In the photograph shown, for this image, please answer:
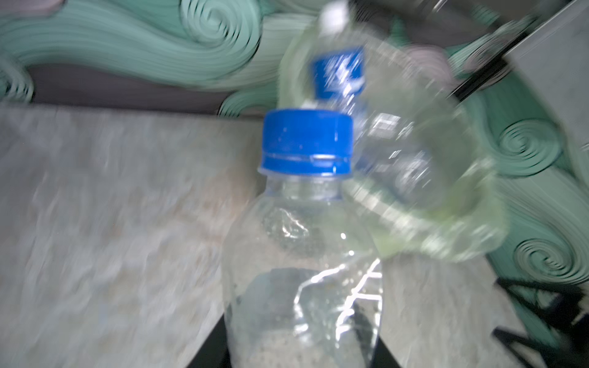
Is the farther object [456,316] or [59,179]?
[456,316]

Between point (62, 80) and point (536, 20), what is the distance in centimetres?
103.4

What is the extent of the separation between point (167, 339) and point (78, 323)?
0.117 m

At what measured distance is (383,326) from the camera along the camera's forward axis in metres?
0.417

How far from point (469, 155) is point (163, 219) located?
0.476 m

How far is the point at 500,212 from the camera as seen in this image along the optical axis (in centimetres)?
19.6

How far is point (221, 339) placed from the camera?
0.224 feet

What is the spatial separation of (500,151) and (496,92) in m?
0.163

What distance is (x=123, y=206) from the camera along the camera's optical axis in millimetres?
360

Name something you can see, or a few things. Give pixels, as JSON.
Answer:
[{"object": "bottle", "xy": [303, 287]}]

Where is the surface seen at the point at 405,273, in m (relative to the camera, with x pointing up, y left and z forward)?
(-0.185, -0.271, 0.487)

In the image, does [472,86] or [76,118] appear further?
[472,86]

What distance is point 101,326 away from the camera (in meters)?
0.289

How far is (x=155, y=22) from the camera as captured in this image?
0.346m

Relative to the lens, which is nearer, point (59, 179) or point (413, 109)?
point (413, 109)

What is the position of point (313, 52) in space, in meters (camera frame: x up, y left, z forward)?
(0.151, -0.027, 0.244)

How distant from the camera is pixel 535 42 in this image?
0.487 metres

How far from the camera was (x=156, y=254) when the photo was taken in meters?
0.346
